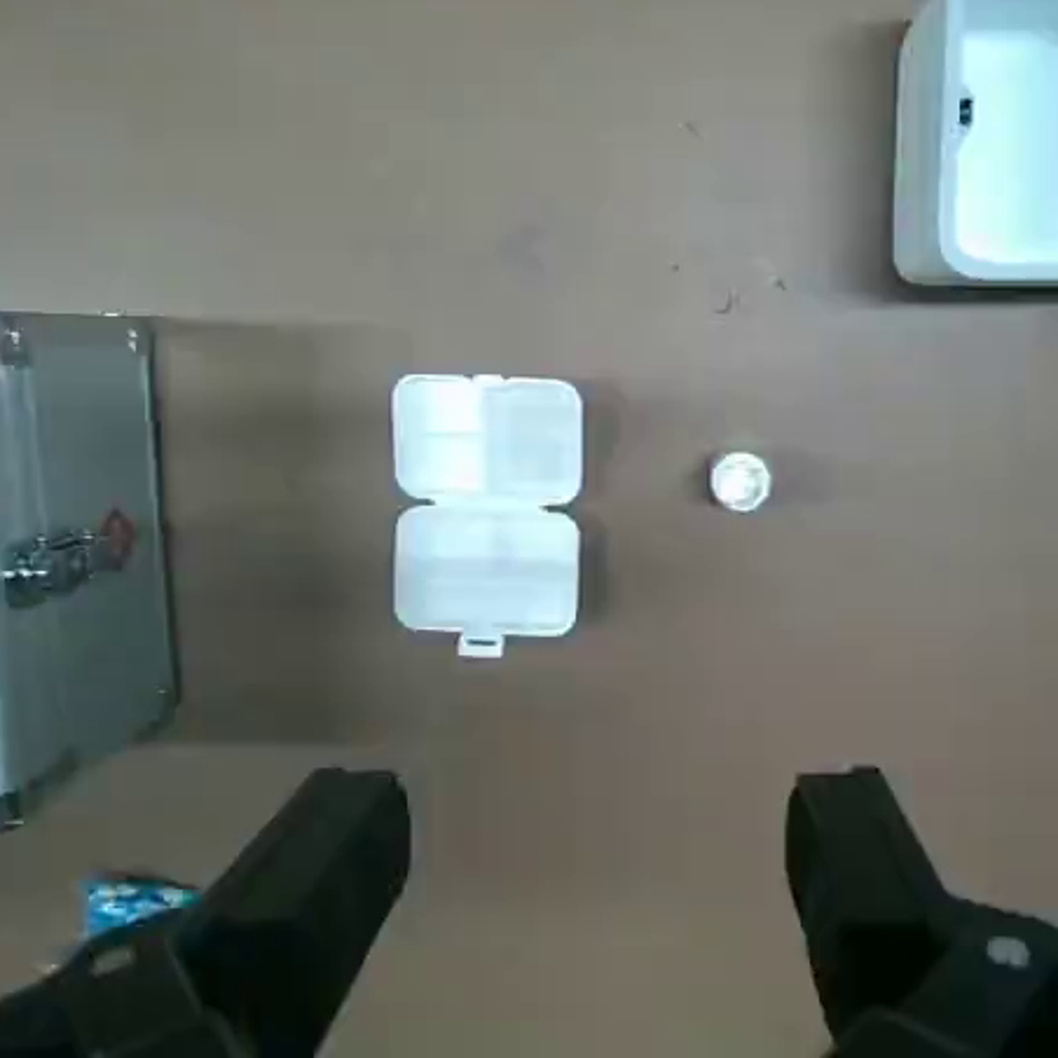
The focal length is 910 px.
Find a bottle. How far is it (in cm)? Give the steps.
Location: (740, 481)
Opposite edges: (710, 482), (771, 482)
Span in pixels = 771 - 710 = 61 px
Actual span ≈ 3.4 cm
Depth = focal length * actual span / span in pixels = 910 * 3.4 / 61 = 50.7 cm
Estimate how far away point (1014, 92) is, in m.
0.501
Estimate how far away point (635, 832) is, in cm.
59.2
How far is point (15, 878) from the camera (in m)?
0.610
